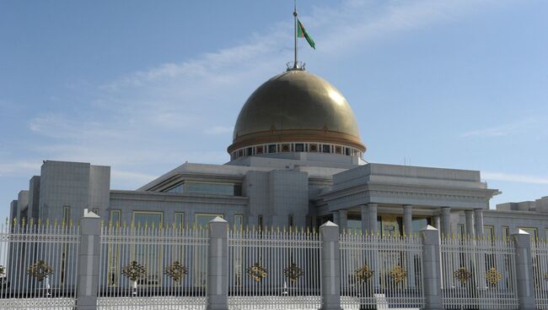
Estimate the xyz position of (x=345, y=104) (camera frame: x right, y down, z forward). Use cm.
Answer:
(601, -427, 5875)

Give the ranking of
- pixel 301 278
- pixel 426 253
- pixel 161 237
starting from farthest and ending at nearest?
1. pixel 301 278
2. pixel 426 253
3. pixel 161 237

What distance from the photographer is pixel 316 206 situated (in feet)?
163

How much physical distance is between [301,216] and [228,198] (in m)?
5.26

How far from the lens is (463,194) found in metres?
45.5

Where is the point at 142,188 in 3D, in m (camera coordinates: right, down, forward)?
(-11.59, 2.96, 61.16)

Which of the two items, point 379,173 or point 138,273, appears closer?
point 138,273

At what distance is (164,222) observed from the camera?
4641cm

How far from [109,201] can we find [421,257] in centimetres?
2438

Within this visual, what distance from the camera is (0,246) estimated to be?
790 inches

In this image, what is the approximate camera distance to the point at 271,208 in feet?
159

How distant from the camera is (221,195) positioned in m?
48.9

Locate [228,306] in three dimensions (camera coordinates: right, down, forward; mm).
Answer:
(-1491, 4987, 23000)

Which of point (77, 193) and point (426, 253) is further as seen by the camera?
point (77, 193)

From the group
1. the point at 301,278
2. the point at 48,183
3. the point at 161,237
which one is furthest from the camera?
the point at 48,183

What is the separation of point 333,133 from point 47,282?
3224cm

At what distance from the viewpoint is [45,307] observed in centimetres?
2105

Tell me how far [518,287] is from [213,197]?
965 inches

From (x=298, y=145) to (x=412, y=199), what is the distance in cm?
1369

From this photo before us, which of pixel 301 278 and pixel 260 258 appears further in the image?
pixel 301 278

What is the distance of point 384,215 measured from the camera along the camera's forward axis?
48.0 m

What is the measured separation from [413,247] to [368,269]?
7.34 ft

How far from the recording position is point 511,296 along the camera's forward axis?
93.0 ft
